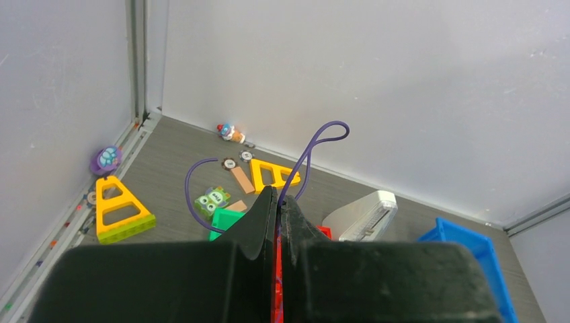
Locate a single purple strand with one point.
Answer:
(316, 138)

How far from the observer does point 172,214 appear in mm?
591

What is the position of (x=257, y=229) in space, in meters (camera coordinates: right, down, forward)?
(-0.009, 0.021, 0.090)

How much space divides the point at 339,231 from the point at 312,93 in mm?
317

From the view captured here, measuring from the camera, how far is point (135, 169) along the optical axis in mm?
625

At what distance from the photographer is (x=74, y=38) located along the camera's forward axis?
1.401ft

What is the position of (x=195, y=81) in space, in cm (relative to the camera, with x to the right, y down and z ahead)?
(-20.9, -19.1, 68.1)

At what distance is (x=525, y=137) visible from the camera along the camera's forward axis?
69.9 cm

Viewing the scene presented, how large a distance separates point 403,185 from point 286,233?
85.5 cm

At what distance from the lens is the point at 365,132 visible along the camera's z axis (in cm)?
73.7

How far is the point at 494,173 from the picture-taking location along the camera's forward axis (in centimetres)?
79.4

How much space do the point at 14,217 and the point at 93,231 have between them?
0.391ft

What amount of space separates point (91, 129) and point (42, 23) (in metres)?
0.242

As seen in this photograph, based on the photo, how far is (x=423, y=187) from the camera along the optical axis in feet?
2.827

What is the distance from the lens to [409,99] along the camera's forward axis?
2.162 feet

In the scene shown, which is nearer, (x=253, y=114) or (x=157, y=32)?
(x=157, y=32)

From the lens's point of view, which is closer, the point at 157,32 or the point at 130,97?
the point at 157,32

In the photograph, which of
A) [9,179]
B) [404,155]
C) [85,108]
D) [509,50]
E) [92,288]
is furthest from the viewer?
[404,155]
